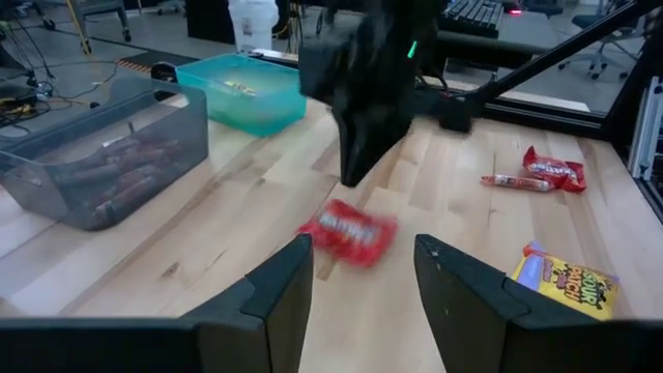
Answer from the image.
**depth of point (117, 93)
Use m. Return JSON.**
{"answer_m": 0.433}

**Find the depth of point (213, 105). Use m. Return JSON.**
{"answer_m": 0.501}

**Checking: how far is point (58, 305) from point (66, 312), in m? Return JSON.**
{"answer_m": 0.012}

**which is nearer, point (58, 305) or point (79, 326)
Return JSON.**
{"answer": "point (79, 326)"}

**Which of the two, point (604, 198) or point (66, 312), is further from the camera? Return JSON.**
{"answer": "point (604, 198)"}

**Let me know whether point (40, 49) is farther from the camera than 2 meters. Return JSON.**
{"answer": true}

